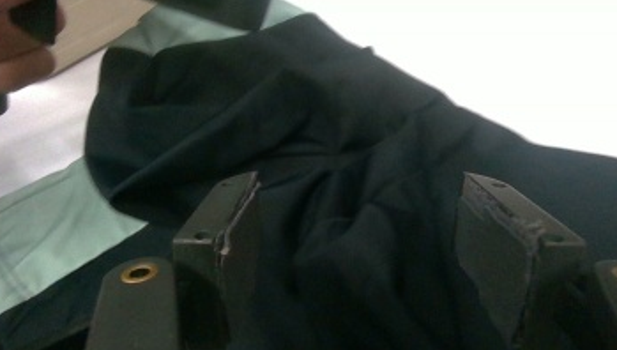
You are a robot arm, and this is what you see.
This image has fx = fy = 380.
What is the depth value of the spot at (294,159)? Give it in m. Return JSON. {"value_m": 0.198}
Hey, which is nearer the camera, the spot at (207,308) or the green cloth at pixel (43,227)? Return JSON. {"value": "spot at (207,308)"}
